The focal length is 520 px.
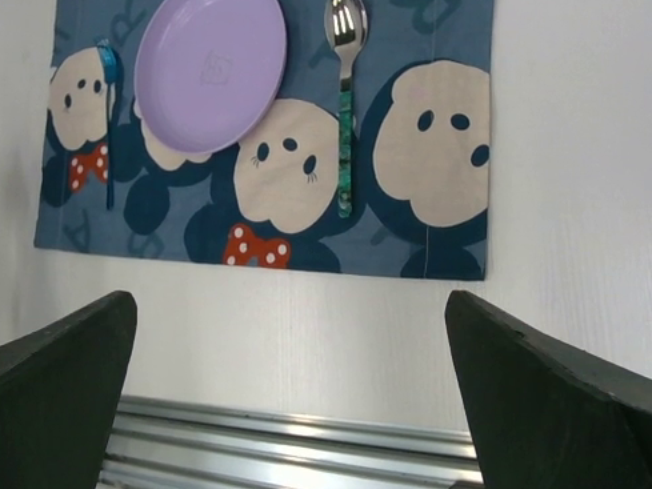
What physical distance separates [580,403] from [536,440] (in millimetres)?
19

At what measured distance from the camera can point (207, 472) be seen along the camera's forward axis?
54.3 centimetres

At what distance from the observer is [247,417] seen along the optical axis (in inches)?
20.67

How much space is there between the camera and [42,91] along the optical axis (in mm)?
698

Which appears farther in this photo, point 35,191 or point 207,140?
point 35,191

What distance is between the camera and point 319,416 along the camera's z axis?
1.608 ft

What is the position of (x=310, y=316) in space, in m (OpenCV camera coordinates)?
(-0.016, 0.068, 0.498)

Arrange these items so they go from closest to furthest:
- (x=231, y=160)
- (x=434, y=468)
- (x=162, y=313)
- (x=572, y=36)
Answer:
(x=572, y=36) < (x=434, y=468) < (x=231, y=160) < (x=162, y=313)

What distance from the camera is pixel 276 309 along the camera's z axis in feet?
1.686

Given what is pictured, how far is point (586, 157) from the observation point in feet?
1.302

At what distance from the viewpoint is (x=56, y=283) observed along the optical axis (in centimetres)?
66.7

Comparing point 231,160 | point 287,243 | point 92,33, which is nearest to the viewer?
point 287,243

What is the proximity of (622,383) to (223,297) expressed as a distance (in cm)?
48.4

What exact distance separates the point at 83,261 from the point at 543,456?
2.126 feet

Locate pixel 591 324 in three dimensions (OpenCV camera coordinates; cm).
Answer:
(19.5, 5.9, 39.2)

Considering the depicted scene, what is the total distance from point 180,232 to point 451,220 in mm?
296

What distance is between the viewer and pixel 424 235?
1.469 ft

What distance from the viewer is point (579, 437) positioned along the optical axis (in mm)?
83

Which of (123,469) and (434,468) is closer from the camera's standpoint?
(434,468)

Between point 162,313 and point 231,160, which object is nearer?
point 231,160

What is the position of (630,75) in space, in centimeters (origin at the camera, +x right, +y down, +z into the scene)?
(22.3, -12.4, 38.5)

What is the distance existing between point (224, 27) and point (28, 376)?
532 mm

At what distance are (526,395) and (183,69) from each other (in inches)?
22.06
